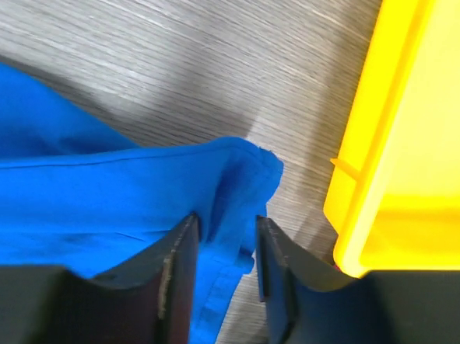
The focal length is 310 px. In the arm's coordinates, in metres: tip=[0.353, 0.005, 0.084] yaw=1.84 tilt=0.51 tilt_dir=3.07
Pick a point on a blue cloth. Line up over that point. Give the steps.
Blue cloth: pixel (79, 198)
Spot straight below the gripper: (226, 215)
Error right in the image ≈ -0.074 m
Error up in the image ≈ 0.008 m
Image right, in the arm's axes = (cos(yaw), sin(yaw)) = (cos(1.84), sin(1.84)) = (-0.266, 0.964)
Image up, in the arm's axes = (-sin(yaw), cos(yaw)) = (-0.964, -0.266)
Move = error right × image right + error up × image up = -0.074 × (-0.266, 0.964) + 0.008 × (-0.964, -0.266) = (0.012, -0.073) m
Goal = tip + move = (0.353, 0.005) + (0.012, -0.073) = (0.365, -0.068) m
Distance to move = √(0.012² + (-0.073)²) = 0.074 m
Lined up before the move (within 0.02 m)? 0.074 ≥ 0.02, so no
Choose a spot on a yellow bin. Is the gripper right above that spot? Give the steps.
Yellow bin: pixel (403, 207)
Spot straight below the gripper: (226, 215)
Error right in the image ≈ 0.159 m
Error up in the image ≈ -0.038 m, after correcting for the viewing angle (in raw pixels, the point is above the landing spot)
Image right, in the arm's axes = (cos(yaw), sin(yaw)) = (cos(1.84), sin(1.84)) = (-0.266, 0.964)
Image up, in the arm's axes = (-sin(yaw), cos(yaw)) = (-0.964, -0.266)
Move = error right × image right + error up × image up = 0.159 × (-0.266, 0.964) + (-0.038) × (-0.964, -0.266) = (-0.006, 0.163) m
Goal = tip + move = (0.353, 0.005) + (-0.006, 0.163) = (0.347, 0.168) m
Distance to move = √((-0.006)² + 0.163²) = 0.163 m
Lined up (within 0.02 m)? 0.163 ≥ 0.02, so no
